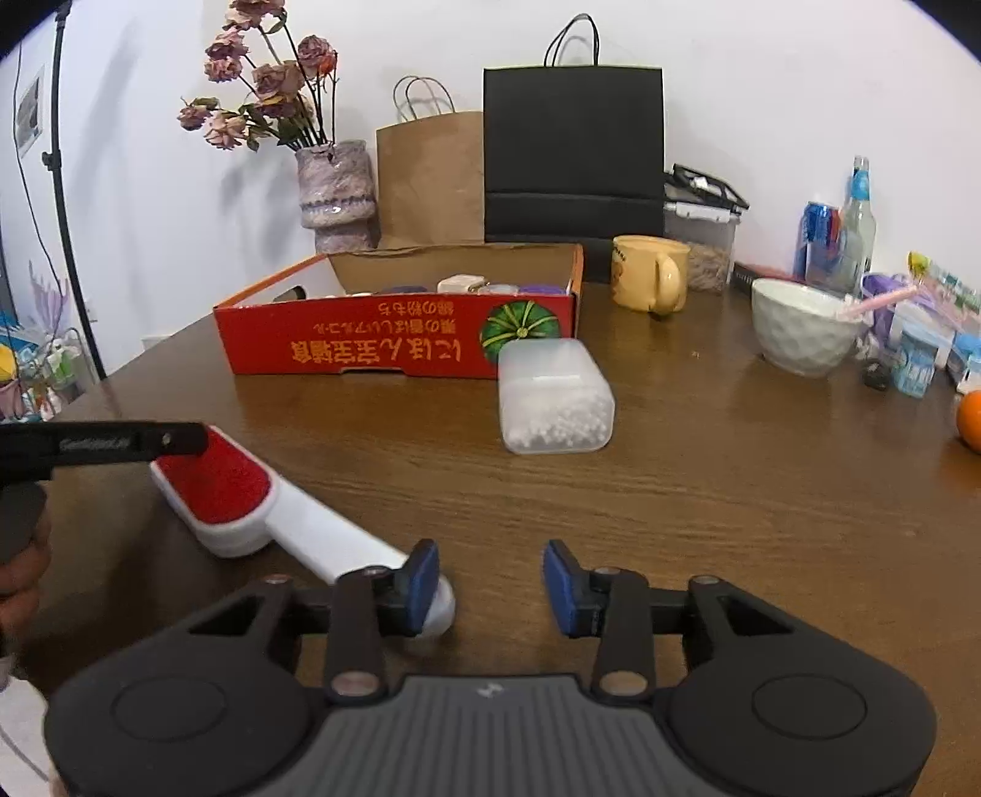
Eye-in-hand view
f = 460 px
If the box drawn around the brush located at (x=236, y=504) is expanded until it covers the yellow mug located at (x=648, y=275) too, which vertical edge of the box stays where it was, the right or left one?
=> left
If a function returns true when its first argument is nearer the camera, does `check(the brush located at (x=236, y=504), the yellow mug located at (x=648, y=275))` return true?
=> yes
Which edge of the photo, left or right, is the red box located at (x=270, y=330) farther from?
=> right
